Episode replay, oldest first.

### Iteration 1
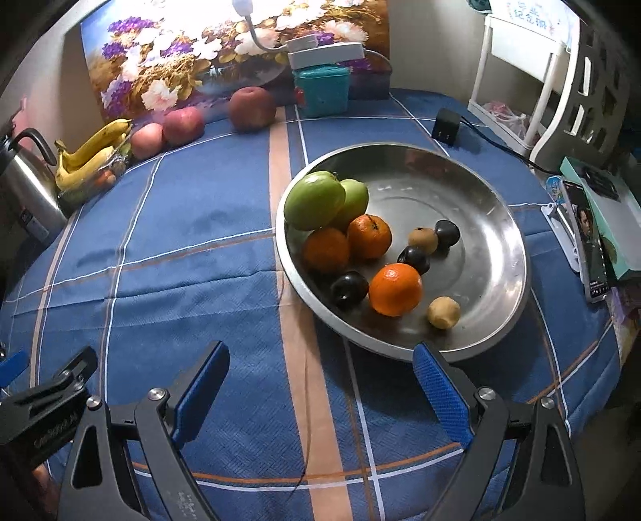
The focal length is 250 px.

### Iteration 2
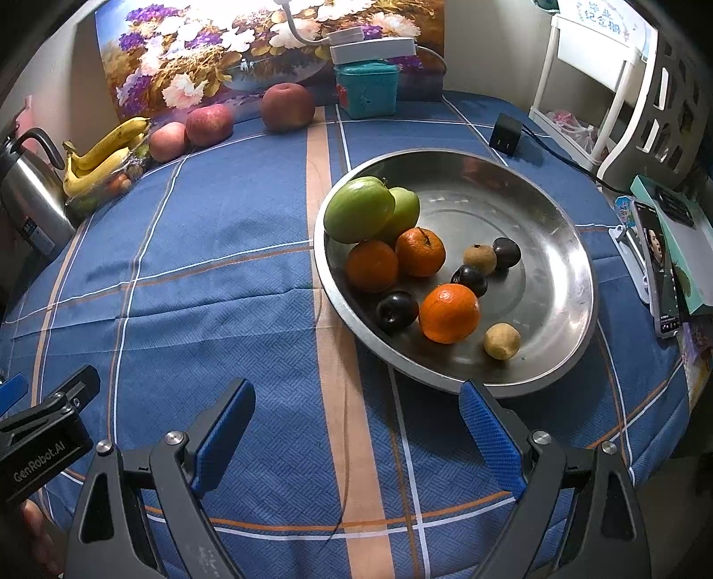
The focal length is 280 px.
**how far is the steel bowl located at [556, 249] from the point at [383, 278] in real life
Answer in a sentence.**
From the point at [383, 278] to the steel bowl located at [556, 249] it is 17.4 cm.

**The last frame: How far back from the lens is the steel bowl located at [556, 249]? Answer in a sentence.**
The camera depth at the steel bowl located at [556, 249] is 20.0 cm.

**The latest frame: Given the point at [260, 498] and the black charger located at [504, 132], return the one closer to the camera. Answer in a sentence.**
In the comparison between the point at [260, 498] and the black charger located at [504, 132], the closer to the camera is the point at [260, 498].

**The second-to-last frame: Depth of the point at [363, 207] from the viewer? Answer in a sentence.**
From the look of it, the point at [363, 207] is 20.0 cm from the camera.

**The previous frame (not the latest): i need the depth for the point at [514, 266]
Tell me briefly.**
The point at [514, 266] is at a depth of 17.3 cm.

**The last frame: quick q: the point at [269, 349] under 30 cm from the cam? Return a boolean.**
true

